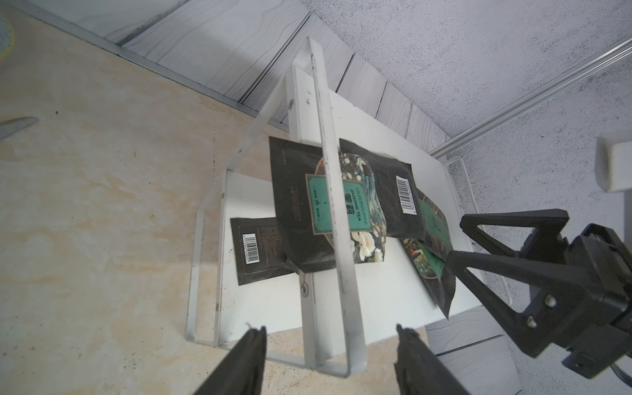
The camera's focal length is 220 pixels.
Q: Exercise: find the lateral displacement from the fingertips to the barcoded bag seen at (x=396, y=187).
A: right by 6.4 cm
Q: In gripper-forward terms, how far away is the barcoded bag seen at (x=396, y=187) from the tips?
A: 12.1 cm
